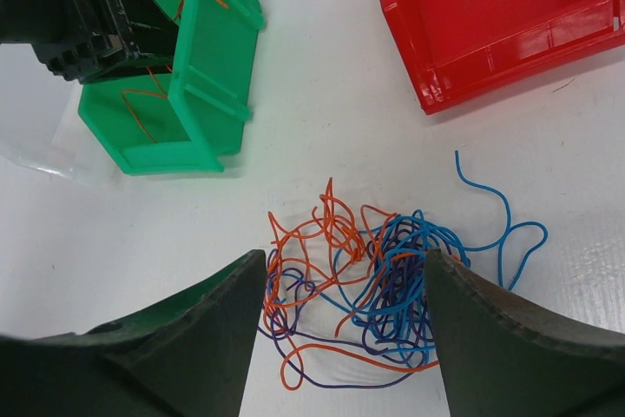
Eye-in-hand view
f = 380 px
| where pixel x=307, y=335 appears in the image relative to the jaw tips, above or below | Below |
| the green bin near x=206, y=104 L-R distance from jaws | Left by 10.6 cm |
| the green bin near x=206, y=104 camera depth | 28.2 cm |
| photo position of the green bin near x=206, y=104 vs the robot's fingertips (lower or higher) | Higher |
